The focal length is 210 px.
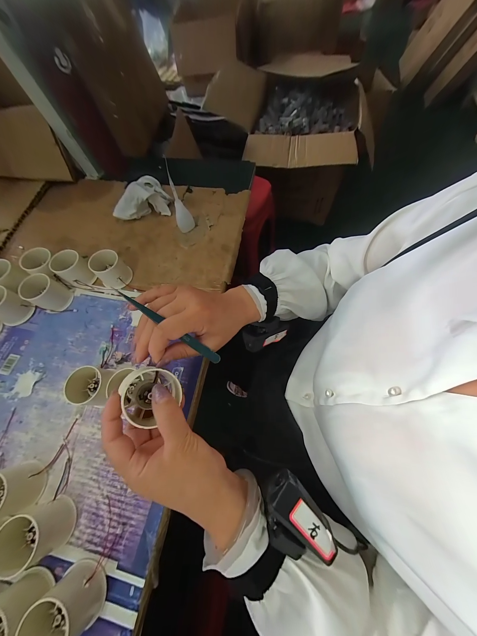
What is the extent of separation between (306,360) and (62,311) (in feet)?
1.457

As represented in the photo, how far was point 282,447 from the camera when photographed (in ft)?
1.004

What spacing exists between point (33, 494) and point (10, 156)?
695 mm

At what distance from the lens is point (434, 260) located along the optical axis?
0.602ft

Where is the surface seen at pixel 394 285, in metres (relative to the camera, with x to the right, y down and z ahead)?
(0.153, -0.032, 0.205)

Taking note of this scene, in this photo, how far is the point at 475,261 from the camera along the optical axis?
16.5 centimetres

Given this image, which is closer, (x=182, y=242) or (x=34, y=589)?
(x=34, y=589)

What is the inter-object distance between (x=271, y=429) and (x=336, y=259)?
274 mm

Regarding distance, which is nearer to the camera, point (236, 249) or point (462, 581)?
point (462, 581)

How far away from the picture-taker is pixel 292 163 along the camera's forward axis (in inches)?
35.76

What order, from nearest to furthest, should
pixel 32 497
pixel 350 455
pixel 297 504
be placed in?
pixel 297 504
pixel 350 455
pixel 32 497

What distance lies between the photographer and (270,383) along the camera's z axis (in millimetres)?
359

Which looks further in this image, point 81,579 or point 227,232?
point 227,232

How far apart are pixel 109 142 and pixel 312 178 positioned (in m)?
0.970

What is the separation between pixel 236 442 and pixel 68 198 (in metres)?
0.651

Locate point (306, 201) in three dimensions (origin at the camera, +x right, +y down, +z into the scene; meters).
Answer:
(0.396, -0.673, 1.216)

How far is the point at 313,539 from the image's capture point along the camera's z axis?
0.173m

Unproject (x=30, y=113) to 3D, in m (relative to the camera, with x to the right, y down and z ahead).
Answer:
(-0.434, -0.428, 0.439)

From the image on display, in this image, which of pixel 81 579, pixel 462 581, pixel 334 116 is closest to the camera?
pixel 462 581

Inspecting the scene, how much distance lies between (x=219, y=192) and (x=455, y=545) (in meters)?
0.588

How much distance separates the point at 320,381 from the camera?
0.270 meters

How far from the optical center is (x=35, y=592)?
227 mm

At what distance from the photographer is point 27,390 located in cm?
33.0
